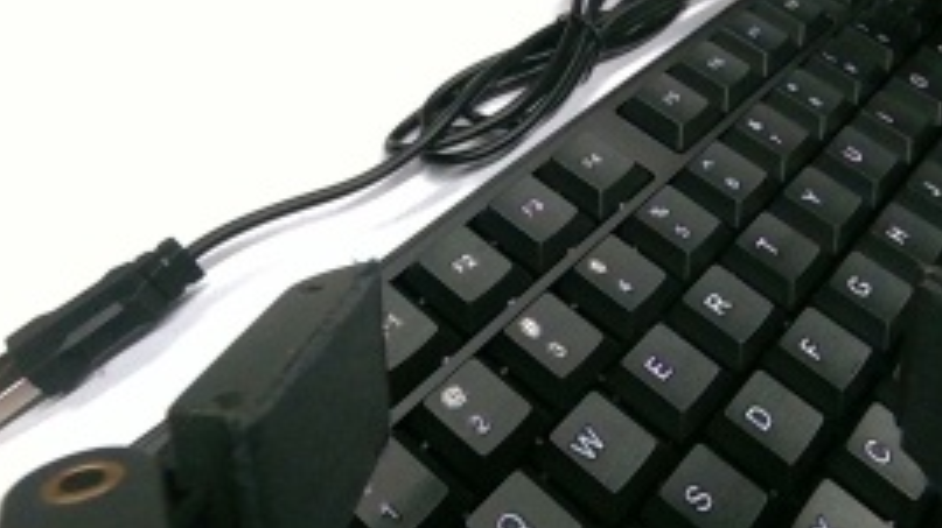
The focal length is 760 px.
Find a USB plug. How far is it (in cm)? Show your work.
Pixel: (68, 340)
Opposite edges: (57, 312), (92, 364)
Size in pixels = √((92 − 57)² + (364 − 312)²) = 63 px
True size ≈ 1.2 cm
Distance from the camera = focal length × true size ÷ size in pixels = 760 × 1.2 ÷ 63 = 14.5 cm
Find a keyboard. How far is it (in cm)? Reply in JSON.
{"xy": [653, 512], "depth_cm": 12.1}
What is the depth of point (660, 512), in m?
0.121
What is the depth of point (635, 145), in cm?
17.2
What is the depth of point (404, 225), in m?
0.174
